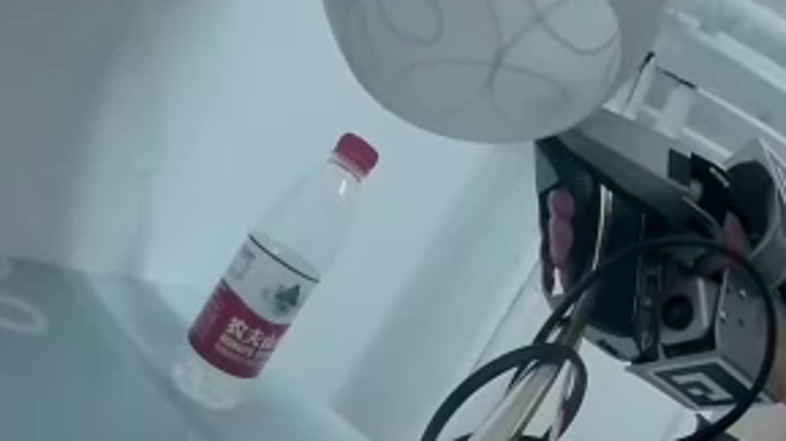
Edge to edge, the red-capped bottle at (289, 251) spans 5.8 cm.
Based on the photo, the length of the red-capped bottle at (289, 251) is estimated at 22.5 cm.
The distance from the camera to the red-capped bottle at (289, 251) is 27.4 cm.
